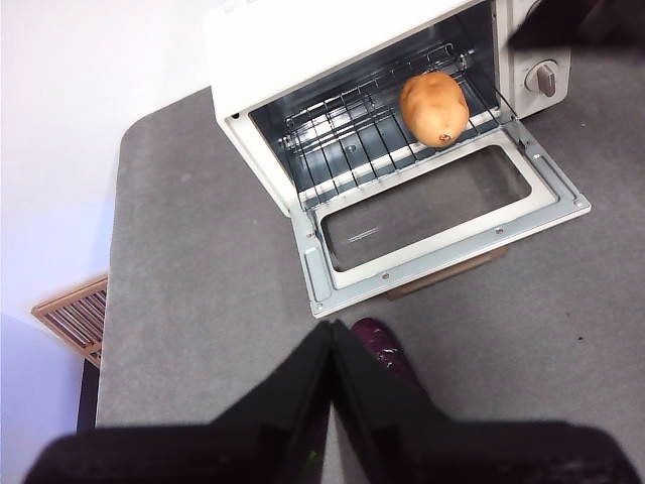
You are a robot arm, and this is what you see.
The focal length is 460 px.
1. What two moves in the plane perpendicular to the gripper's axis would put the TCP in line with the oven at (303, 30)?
2.8 cm left and 10.9 cm up.
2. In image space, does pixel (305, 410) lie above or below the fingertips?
Below.
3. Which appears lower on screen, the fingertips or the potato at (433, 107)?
The fingertips.
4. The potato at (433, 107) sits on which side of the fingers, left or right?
Right.
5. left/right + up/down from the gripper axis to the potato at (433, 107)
10.8 cm right and 3.6 cm up.
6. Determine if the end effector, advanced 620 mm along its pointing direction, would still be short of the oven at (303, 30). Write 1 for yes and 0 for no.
0
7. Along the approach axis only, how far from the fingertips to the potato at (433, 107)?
39.6 cm.
